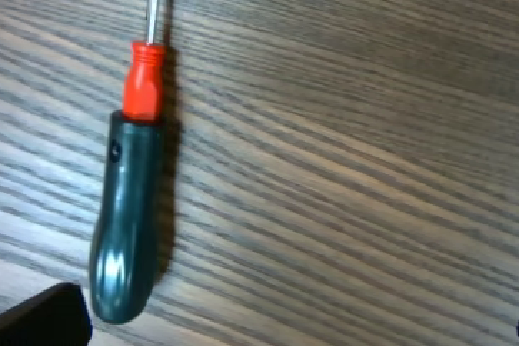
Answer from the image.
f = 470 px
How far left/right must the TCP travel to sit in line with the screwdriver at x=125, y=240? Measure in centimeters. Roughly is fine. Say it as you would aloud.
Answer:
six centimetres left
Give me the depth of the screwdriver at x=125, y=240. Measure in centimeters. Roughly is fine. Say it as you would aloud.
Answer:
fifteen centimetres
